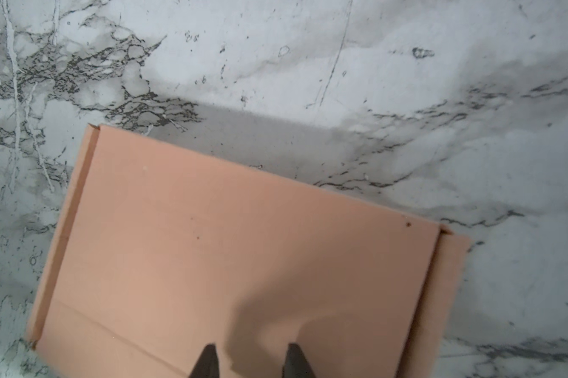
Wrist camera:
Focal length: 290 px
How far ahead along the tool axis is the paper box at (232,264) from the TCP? 1.8 centimetres
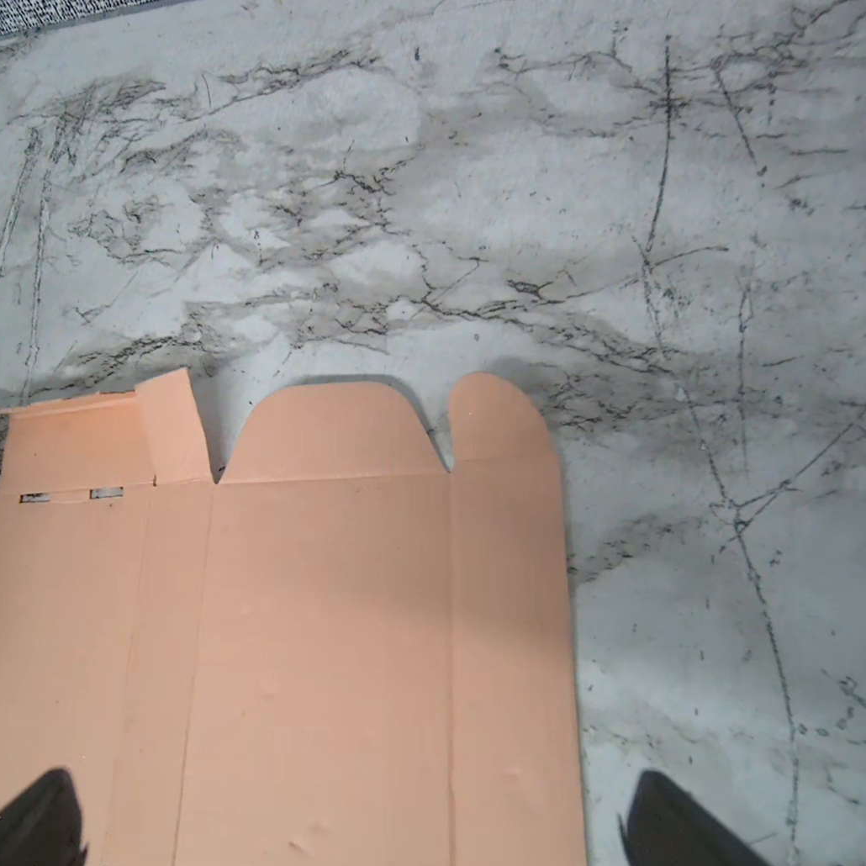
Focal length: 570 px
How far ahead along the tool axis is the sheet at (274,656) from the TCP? 10.9 centimetres
